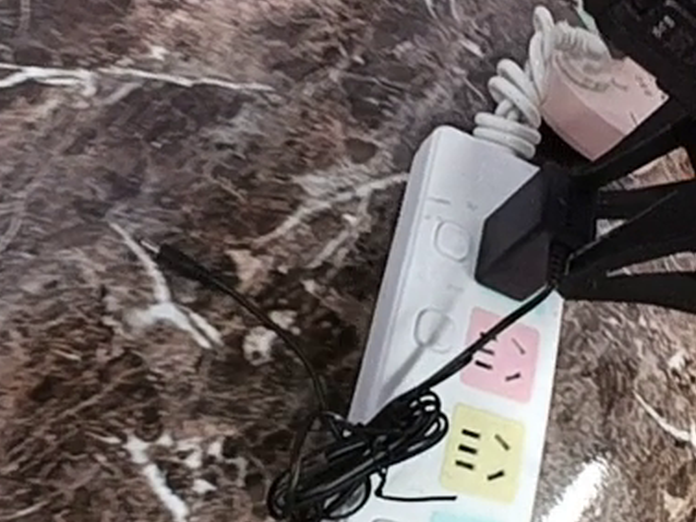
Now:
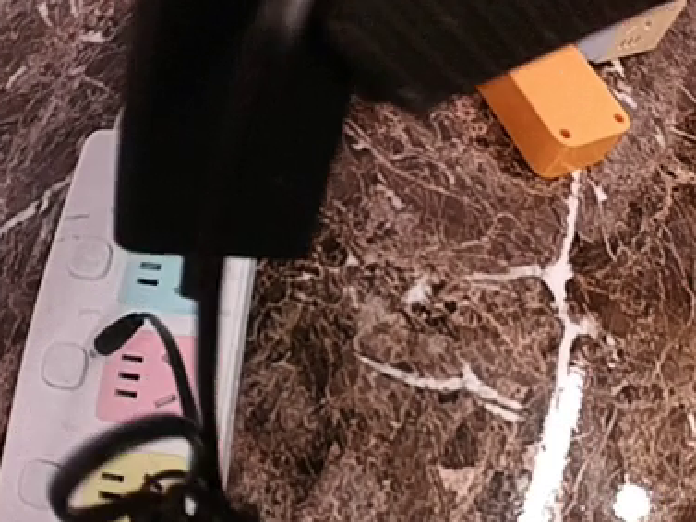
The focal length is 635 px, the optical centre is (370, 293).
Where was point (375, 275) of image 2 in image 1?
[654, 338]
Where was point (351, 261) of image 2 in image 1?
[642, 321]
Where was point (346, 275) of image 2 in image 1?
[637, 331]
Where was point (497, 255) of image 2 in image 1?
out of view
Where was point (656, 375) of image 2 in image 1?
out of view
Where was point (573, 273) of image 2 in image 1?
out of view
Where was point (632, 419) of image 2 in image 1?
out of view
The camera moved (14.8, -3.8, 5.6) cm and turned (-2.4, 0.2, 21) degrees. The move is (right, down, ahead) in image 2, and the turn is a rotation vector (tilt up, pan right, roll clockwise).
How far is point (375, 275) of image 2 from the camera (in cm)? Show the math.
In image 1: (654, 338)
Lens distortion: too large to triangulate
Depth by eye ~ 26.7 cm
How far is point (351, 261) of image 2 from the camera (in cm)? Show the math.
In image 1: (642, 321)
Lens distortion: too large to triangulate
Depth by eye ~ 26.8 cm
